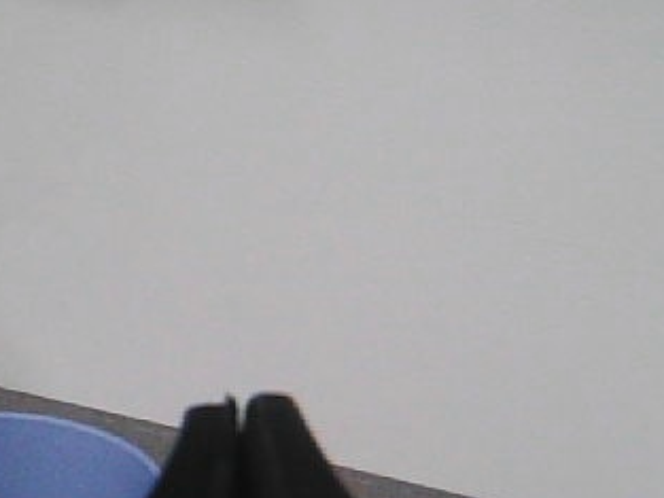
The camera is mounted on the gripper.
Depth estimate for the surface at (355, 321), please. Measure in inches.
23.3 inches.

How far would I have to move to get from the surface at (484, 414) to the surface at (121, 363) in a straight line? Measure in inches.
8.2 inches.

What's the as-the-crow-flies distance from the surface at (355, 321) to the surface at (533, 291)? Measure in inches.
3.9 inches.

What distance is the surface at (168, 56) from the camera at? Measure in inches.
22.4 inches.

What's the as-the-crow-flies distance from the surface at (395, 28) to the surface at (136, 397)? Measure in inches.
10.1 inches.

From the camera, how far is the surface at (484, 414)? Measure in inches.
23.5 inches.

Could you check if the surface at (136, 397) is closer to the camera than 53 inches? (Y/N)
Y.

